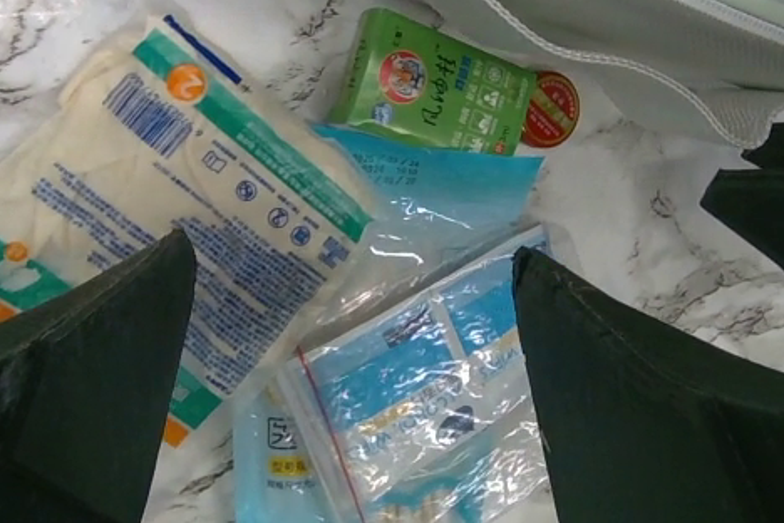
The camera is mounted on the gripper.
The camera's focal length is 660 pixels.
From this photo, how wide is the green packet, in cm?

3.2 cm

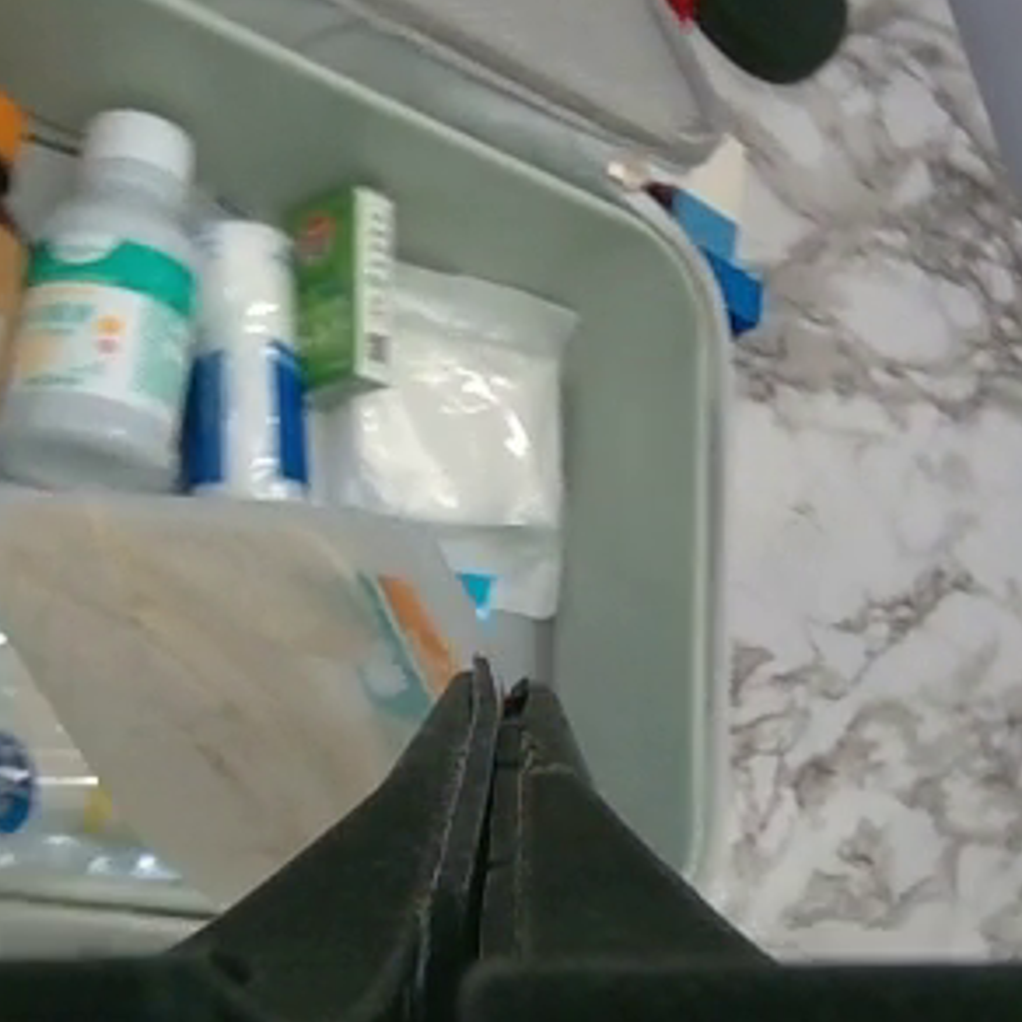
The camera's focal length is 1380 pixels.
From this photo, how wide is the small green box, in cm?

2.7 cm

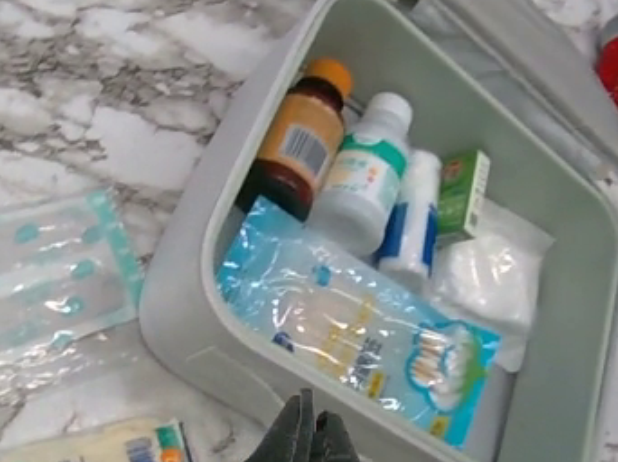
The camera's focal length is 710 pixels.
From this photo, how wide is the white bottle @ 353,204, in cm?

3.9 cm

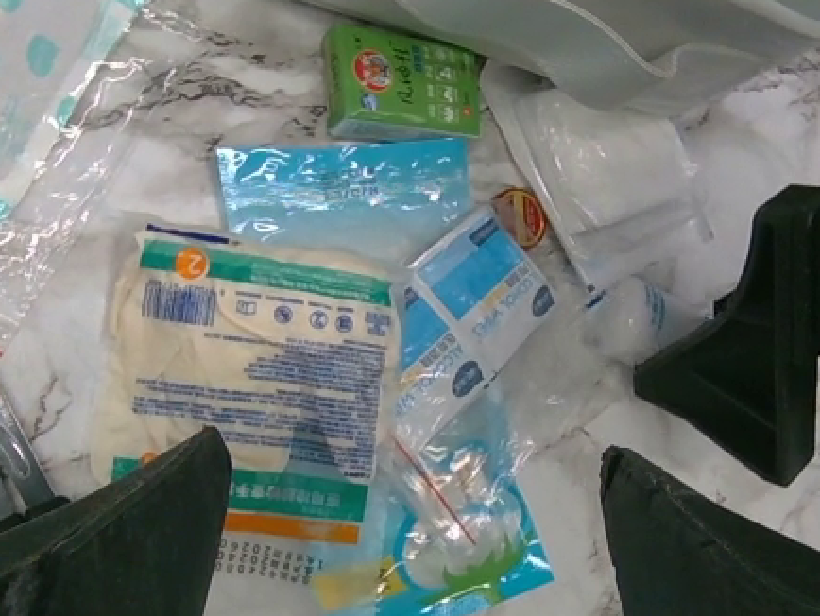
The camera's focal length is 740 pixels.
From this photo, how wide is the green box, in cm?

3.7 cm

